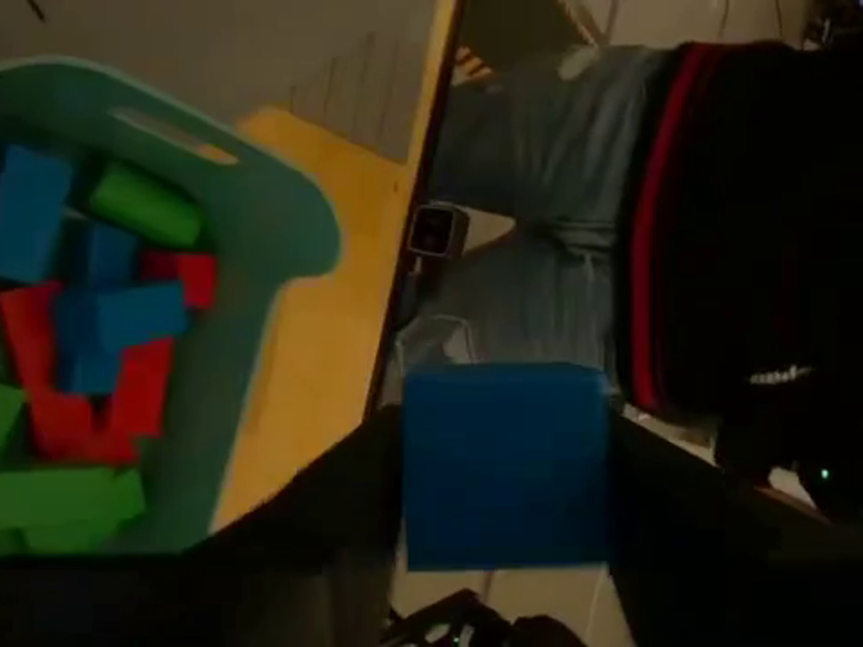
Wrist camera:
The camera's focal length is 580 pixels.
Q: Is the small blue block at [106, 320] small enough across to fit between gripper fingers set to 6 cm?
A: yes
Q: Should the small blue block at [106, 320] be moved right or left so that it lands in the horizontal middle of the photo?
A: right
